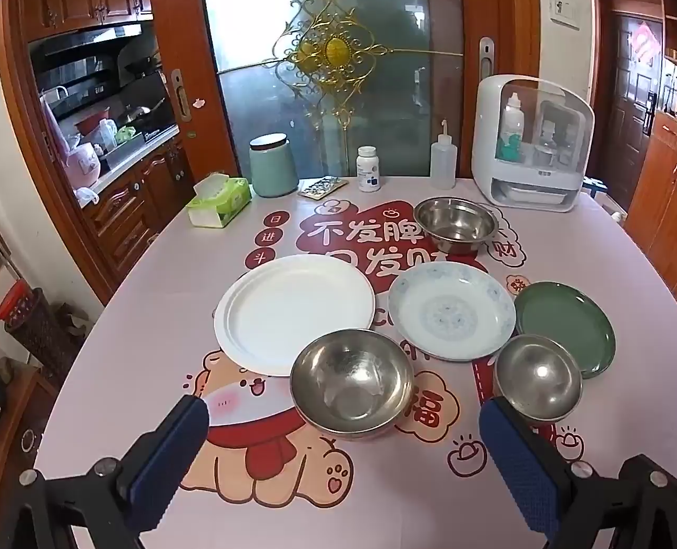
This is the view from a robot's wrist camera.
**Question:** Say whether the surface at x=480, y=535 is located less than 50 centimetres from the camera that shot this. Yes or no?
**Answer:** Yes

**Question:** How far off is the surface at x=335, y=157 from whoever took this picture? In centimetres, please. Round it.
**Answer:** I'd estimate 82 centimetres.

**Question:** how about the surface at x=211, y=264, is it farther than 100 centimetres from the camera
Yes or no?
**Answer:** No

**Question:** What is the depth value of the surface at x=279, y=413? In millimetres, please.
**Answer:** The camera is 343 millimetres from the surface at x=279, y=413.

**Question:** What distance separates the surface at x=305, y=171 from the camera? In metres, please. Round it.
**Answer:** It's 0.85 metres away.

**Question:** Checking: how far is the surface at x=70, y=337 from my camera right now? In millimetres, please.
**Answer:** About 1129 millimetres.

